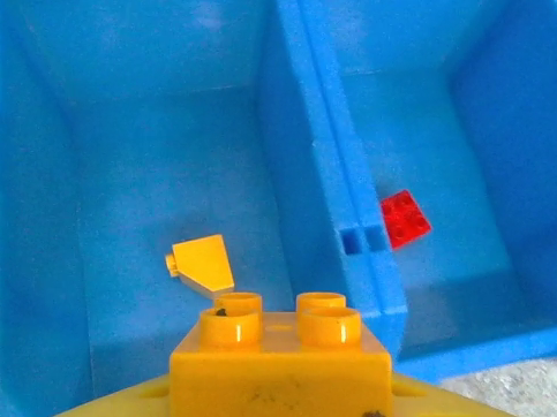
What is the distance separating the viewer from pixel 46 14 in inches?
9.53

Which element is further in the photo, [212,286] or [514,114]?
[514,114]

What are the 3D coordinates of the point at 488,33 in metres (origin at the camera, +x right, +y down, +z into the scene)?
(0.138, -0.115, 0.302)

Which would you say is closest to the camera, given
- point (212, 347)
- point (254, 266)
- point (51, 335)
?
point (212, 347)

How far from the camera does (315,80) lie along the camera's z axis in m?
0.21

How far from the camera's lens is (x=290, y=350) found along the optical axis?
0.06 meters

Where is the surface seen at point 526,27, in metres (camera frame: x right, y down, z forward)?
(0.145, -0.106, 0.270)

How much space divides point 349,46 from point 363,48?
1.2 cm

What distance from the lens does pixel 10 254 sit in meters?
0.18

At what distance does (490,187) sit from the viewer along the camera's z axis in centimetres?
32.2

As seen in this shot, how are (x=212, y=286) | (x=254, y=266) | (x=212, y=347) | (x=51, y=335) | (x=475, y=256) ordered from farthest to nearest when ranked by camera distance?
(x=475, y=256)
(x=254, y=266)
(x=212, y=286)
(x=51, y=335)
(x=212, y=347)

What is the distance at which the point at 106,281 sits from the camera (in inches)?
10.79

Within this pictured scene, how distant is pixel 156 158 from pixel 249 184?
0.216ft

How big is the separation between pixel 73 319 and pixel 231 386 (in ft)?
0.70

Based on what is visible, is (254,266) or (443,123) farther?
(443,123)

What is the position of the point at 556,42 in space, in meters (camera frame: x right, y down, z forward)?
(0.152, -0.091, 0.251)

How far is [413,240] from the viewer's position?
1.011ft

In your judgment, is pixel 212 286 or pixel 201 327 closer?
pixel 201 327

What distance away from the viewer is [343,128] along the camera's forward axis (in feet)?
0.67

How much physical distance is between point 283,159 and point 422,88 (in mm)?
154

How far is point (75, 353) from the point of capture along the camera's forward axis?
0.23m

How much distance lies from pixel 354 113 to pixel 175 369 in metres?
0.30

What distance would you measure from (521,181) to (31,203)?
0.936 feet
